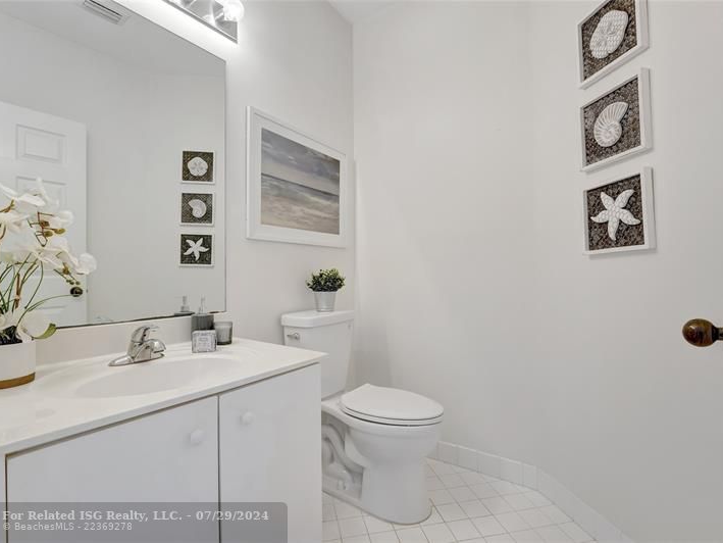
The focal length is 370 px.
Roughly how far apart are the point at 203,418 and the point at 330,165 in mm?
1581

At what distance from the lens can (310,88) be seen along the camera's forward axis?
1963 mm

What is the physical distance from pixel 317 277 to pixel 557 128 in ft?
4.20

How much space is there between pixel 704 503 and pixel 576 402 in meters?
0.50

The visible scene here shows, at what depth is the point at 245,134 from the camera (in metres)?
1.58

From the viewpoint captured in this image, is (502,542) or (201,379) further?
(502,542)

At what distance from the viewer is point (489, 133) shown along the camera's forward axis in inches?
73.1

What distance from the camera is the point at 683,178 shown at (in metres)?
1.08

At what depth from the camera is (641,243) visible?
121cm

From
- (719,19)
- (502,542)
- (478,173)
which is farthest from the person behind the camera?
(478,173)

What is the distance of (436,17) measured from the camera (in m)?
2.01

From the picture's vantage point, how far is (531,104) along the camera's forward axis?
5.77ft

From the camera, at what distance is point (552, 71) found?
5.36 feet

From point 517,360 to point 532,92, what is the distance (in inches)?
50.3

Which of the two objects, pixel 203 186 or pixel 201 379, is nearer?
pixel 201 379

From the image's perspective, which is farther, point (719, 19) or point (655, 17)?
point (655, 17)

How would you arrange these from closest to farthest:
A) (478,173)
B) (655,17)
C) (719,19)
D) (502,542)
(719,19), (655,17), (502,542), (478,173)

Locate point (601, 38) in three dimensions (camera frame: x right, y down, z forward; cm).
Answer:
(87, -85, 136)

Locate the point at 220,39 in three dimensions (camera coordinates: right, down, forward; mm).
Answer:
(-580, -953, 1498)

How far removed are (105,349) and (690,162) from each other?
1810 mm

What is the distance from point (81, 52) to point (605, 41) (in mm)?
1750

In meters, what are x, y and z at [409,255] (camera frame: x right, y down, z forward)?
(0.27, -0.09, 2.10)

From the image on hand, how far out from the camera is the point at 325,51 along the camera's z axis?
2.08 m
